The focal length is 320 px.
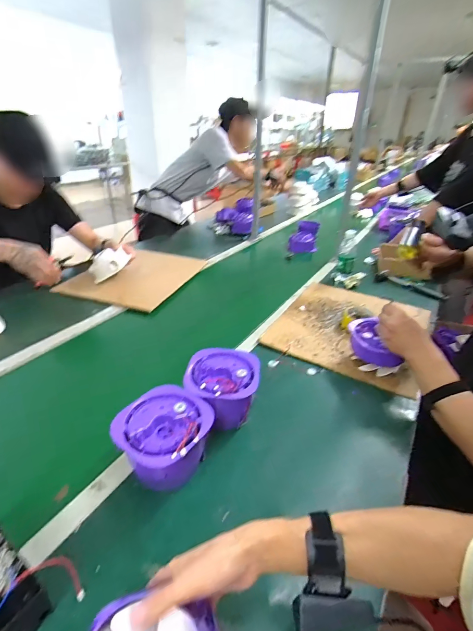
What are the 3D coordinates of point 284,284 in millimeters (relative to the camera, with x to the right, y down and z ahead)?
(271, -176, 1801)

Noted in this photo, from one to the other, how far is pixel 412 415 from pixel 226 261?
1533 mm

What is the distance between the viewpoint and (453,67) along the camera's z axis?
5.125ft

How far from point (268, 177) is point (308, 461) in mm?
1728

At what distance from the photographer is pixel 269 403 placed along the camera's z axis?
26.97 inches

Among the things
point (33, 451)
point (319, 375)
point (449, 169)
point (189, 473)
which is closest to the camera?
point (189, 473)

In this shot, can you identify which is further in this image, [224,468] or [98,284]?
[98,284]

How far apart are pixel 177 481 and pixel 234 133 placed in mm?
1996

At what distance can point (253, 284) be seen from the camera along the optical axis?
1.953 metres

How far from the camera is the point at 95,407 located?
3.299ft

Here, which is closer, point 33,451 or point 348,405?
point 348,405

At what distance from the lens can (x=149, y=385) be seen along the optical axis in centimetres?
107.2

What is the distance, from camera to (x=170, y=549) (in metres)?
0.447

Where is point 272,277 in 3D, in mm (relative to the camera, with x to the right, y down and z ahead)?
(213, -225, 1862)

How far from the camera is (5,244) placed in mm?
1008

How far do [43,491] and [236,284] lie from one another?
4.673 ft

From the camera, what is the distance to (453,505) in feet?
2.895

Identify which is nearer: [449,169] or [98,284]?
[98,284]

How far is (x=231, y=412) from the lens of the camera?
24.30 inches

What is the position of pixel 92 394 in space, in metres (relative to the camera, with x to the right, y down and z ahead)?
(-0.456, 0.251, 1.007)

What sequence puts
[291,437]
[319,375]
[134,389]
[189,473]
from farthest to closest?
[134,389], [319,375], [291,437], [189,473]

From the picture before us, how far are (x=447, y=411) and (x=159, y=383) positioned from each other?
2.714 feet

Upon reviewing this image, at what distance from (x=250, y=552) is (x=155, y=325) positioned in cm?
83.2
